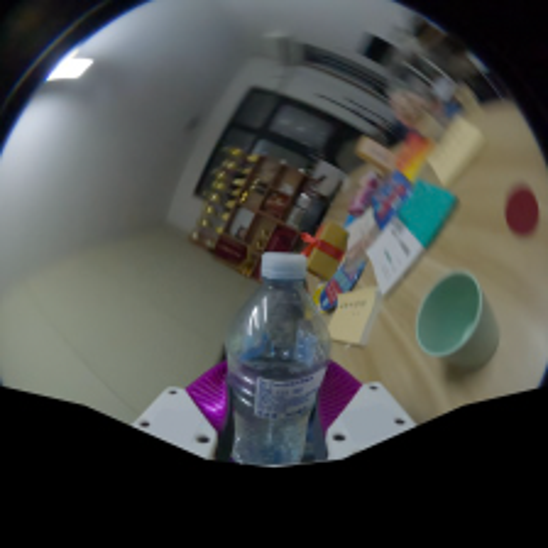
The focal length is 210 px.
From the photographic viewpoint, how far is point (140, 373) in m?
1.204

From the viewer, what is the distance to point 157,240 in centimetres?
295.4

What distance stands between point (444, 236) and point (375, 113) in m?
3.724

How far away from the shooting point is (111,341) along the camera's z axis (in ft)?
4.071

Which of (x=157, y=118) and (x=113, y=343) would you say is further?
(x=157, y=118)

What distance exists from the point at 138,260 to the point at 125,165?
123.6cm

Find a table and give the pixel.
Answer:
[478, 368]

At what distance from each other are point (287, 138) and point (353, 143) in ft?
3.611

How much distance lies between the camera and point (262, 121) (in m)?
2.926

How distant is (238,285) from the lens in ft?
10.242

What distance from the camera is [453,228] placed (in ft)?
0.896

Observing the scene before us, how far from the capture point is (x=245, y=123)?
2.955 metres

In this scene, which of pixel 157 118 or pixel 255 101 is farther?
pixel 255 101

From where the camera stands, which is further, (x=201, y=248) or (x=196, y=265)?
(x=201, y=248)

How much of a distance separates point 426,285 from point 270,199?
3.047m

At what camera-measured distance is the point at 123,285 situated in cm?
181.9

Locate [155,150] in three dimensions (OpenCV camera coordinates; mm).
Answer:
(-1649, -1681, 2220)

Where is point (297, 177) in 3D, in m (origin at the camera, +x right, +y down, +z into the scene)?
(0.332, -1.448, 3.010)
